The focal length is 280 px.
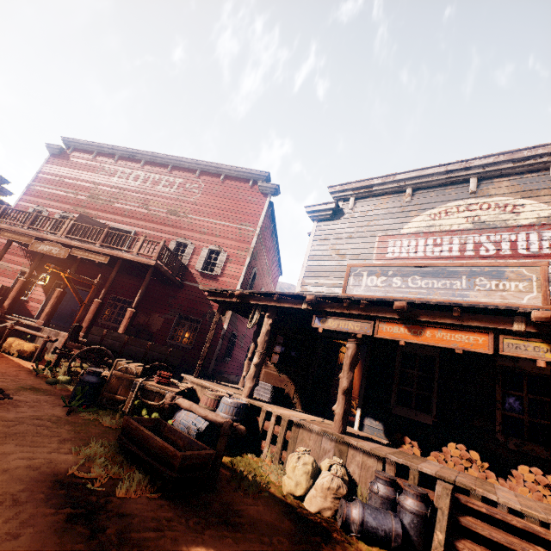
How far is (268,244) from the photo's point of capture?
62.9 ft

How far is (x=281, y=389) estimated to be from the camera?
25.7ft

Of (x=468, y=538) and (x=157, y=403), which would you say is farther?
(x=157, y=403)

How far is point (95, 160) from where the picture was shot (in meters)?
18.7

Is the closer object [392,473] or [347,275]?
[392,473]

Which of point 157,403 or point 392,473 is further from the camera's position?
point 157,403

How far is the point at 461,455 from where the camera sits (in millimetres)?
5246

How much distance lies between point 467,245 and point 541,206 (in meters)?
1.79

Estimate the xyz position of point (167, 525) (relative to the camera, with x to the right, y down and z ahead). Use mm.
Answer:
(-1142, 2644, 2912)

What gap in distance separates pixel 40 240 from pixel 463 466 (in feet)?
59.8

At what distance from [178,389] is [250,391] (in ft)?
5.66

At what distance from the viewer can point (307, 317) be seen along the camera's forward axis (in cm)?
910

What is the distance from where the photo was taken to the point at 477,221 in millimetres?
7469

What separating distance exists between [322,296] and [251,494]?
3.92 m

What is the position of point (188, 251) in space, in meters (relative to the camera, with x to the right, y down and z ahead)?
(-4.94, -1.34, 15.59)

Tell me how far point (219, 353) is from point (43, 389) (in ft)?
25.9

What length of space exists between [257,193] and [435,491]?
606 inches

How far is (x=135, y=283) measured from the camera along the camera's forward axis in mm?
15156

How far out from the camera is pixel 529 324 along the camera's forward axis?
439cm

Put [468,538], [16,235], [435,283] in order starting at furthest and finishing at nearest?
[16,235] > [435,283] > [468,538]

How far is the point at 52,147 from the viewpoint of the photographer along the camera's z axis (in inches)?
748

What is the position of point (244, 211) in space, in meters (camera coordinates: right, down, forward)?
(-1.87, -3.81, 16.36)

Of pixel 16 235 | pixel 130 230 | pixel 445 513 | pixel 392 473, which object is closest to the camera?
pixel 445 513
